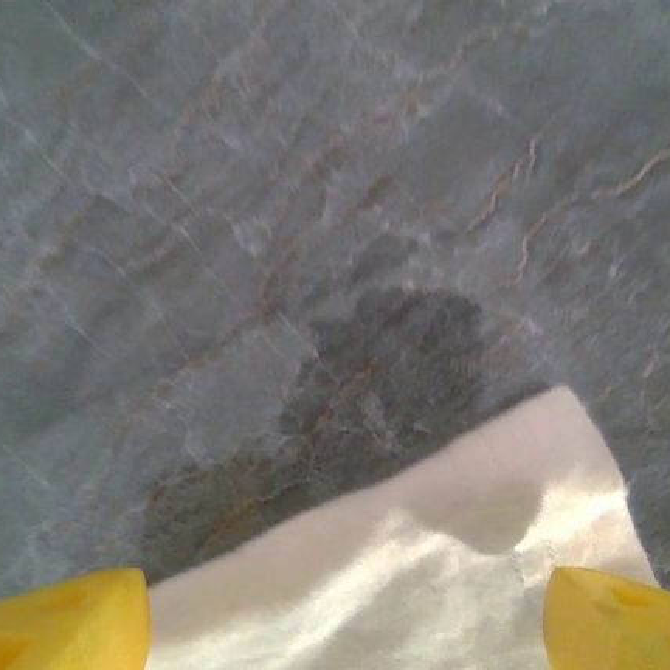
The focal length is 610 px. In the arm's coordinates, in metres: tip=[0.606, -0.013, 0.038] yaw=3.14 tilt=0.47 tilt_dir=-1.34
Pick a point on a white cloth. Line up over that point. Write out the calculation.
White cloth: at (377, 619)
Spot straight below the gripper: (354, 571)
Error right in the picture: about 0.004 m
Error up in the picture: about -0.009 m
Picture right, in the arm's axes = (cos(yaw), sin(yaw)) = (cos(3.14), sin(3.14)) = (-1.000, 0.002)
Picture up, in the arm's axes = (-sin(yaw), cos(yaw)) = (-0.002, -1.000)
Move = error right * picture right + error up * picture up = 0.004 * (-1.000, 0.002) + (-0.009) * (-0.002, -1.000) = (-0.004, 0.009) m
Goal = tip + move = (0.606, -0.013) + (-0.004, 0.009) = (0.602, -0.004) m
Distance to move = sqrt((-0.004)^2 + 0.009^2) = 0.010 m
Lined up before the move (within 0.02 m)? 0.010 < 0.02, so yes
